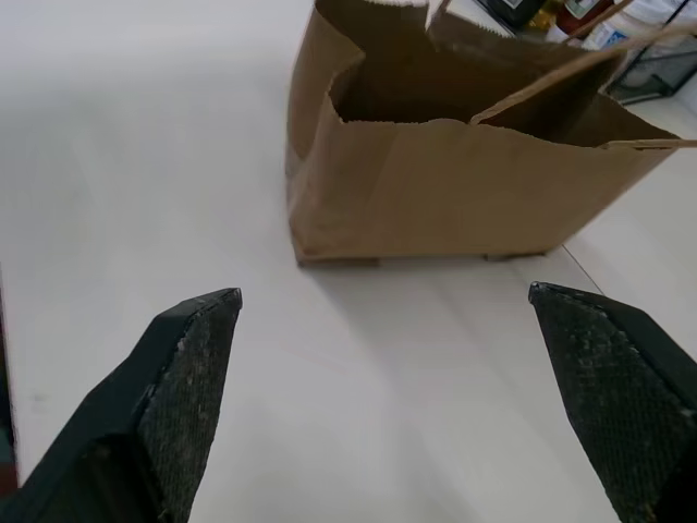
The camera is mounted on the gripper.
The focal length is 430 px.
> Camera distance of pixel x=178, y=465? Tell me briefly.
The depth is 67 mm.
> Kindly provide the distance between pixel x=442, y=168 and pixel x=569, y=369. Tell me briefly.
It comes to 155 mm.
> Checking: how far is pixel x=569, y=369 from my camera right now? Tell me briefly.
Approximately 86 mm.
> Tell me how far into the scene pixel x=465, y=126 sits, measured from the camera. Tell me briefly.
203 mm or so.
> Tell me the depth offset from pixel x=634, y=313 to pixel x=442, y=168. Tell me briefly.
Pixel x=442, y=168 sits 149 mm further back.
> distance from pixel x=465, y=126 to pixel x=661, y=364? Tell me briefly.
Best guess: 161 mm.
